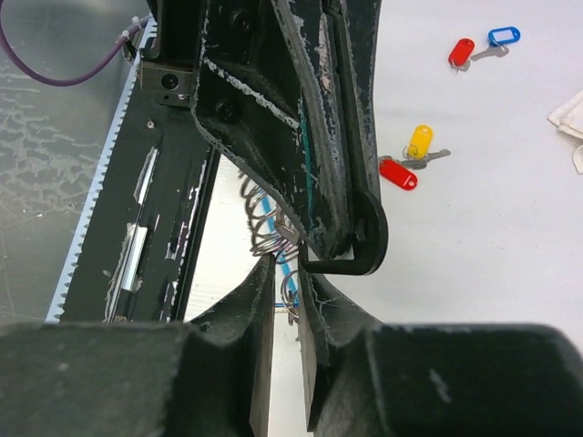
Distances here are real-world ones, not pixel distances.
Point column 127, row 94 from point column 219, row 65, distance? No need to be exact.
roughly 39 centimeters
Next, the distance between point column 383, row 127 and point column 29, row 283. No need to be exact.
roughly 43 centimeters
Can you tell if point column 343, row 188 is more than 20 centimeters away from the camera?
nope
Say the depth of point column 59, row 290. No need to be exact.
roughly 37 centimeters
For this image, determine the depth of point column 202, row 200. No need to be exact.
roughly 41 centimeters
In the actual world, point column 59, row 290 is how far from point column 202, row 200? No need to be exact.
roughly 18 centimeters
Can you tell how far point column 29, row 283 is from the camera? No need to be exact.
roughly 37 centimeters
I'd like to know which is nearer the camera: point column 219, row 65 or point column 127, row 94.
point column 219, row 65
